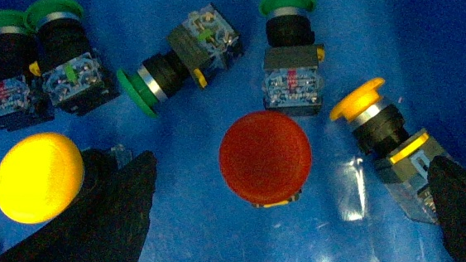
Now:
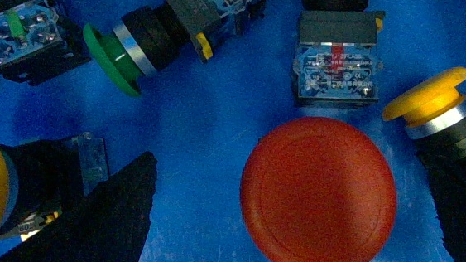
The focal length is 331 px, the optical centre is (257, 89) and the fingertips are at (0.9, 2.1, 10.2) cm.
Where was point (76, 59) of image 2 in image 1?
[110, 94]
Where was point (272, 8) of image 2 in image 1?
[250, 48]
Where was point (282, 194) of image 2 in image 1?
[241, 154]
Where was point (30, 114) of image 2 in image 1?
[77, 136]
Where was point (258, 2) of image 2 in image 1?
[236, 45]
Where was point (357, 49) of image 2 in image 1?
[305, 71]
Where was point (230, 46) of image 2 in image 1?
[220, 77]
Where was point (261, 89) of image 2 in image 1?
[243, 106]
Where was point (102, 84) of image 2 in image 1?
[130, 110]
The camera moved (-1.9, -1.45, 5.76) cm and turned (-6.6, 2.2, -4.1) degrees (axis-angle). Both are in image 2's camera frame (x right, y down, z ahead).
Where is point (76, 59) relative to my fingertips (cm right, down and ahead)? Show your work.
Match in image 1: (110, 94)
Lens distortion: small
Without the rotation = (110, 94) rotated by (6.6, -2.2, 4.1) degrees = (95, 44)
Disparity in x = 95 - 76 = 19 px
Pixels from centre = 95 - 257 = -162 px
Depth = (focal length * move right - pixels from centre * move ahead) / disparity = (331 * (-1.9) - (-162) * 5.76) / 19 = (-628.9 - (-933.12)) / 19 = 304.22 / 19 = 16.0 cm
Right of the camera = (x - centre x) * depth / focal length = (76 - 257) * 16.0 / 331 = -8.7 cm
Down from the camera = (y - centre y) * depth / focal length = (59 - 89) * 16.0 / 331 = -1.5 cm
From the fingertips = (right, down, depth) - fingertips = (-8.7, -1.5, 16.0) - (0.9, 2.1, 10.2) = (-9.6, -3.6, 5.8) cm
Would closing now pinch that exact spot? no
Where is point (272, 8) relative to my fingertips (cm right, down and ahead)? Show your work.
Match in image 1: (250, 48)
Lens distortion: small
Without the rotation = (250, 48) rotated by (6.6, -2.2, 4.1) degrees = (241, 8)
Disparity in x = 241 - 272 = -31 px
Pixels from centre = 241 - 257 = -16 px
Depth = (focal length * move right - pixels from centre * move ahead) / disparity = (331 * (-1.9) - (-16) * 5.76) / (-31) = (-628.9 - (-92.16)) / (-31) = -536.74 / (-31) = 17.3 cm
Right of the camera = (x - centre x) * depth / focal length = (272 - 257) * 17.3 / 331 = 0.8 cm
Down from the camera = (y - centre y) * depth / focal length = (8 - 89) * 17.3 / 331 = -4.2 cm
From the fingertips = (right, down, depth) - fingertips = (0.8, -4.2, 17.3) - (0.9, 2.1, 10.2) = (-0.1, -6.3, 7.1) cm
Would closing now pinch that exact spot? no
